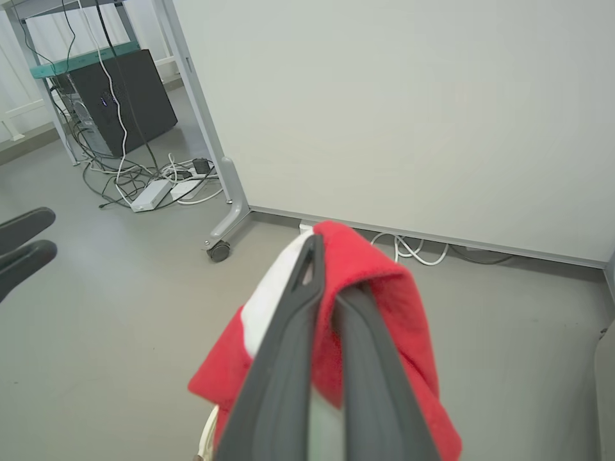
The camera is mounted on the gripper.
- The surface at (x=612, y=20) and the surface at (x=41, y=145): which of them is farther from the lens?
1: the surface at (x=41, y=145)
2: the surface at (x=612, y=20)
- 1
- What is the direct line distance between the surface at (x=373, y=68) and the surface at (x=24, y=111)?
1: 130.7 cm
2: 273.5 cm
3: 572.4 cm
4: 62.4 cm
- 2
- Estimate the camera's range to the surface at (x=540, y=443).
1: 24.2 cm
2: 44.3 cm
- 2
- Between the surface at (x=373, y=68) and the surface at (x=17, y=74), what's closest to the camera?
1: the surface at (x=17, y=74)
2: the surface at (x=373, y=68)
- 2
